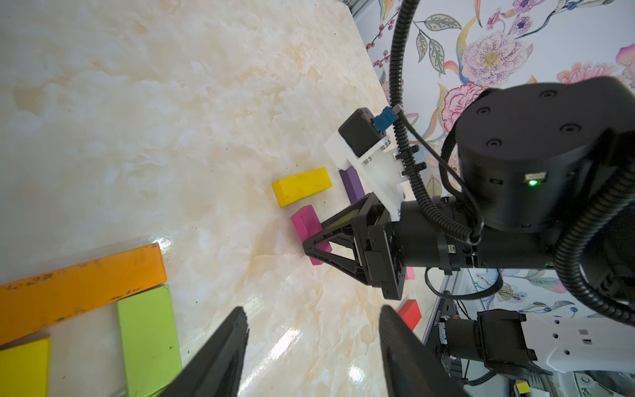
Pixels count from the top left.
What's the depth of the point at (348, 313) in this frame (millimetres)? I'd say 297 mm.
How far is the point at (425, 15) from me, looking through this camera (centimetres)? About 57.9 cm.
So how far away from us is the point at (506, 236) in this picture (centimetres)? Maybe 15.3 cm.
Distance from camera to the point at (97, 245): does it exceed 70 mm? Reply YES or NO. YES
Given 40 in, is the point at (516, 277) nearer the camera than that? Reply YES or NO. YES
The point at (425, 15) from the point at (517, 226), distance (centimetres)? About 65.7 cm.
